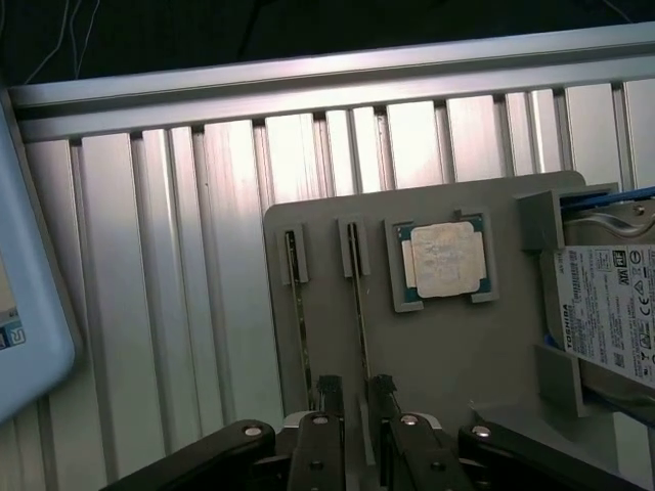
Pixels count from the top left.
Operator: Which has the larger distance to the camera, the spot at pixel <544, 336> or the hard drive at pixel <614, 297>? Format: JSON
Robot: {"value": "spot at pixel <544, 336>"}
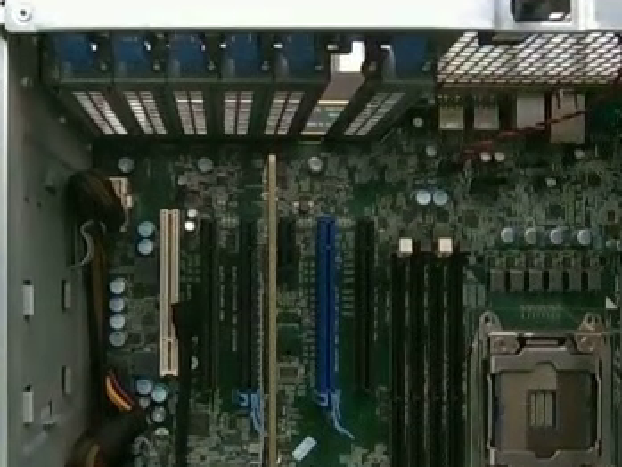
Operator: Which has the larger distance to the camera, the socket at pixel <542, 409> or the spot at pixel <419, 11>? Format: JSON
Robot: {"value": "socket at pixel <542, 409>"}
